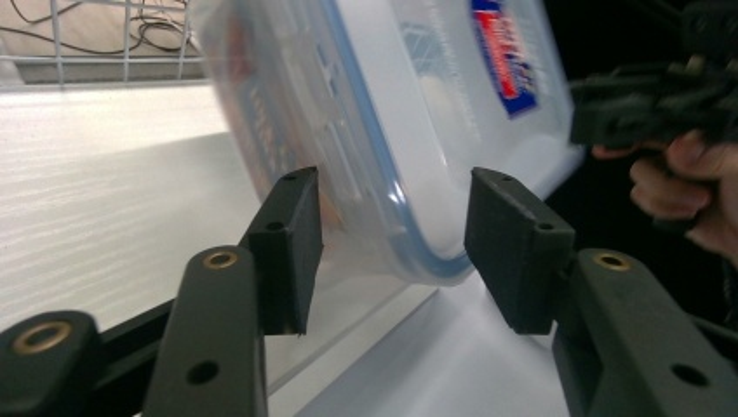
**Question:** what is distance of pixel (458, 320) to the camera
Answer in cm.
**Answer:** 44.4 centimeters

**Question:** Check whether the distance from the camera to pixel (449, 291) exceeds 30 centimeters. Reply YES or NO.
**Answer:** YES

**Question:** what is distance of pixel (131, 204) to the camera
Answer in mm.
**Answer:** 354 millimeters

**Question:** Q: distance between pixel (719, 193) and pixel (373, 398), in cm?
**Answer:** 30.1 centimeters

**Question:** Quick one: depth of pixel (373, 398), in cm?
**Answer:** 33.6 centimeters

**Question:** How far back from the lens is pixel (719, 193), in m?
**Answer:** 0.240 meters

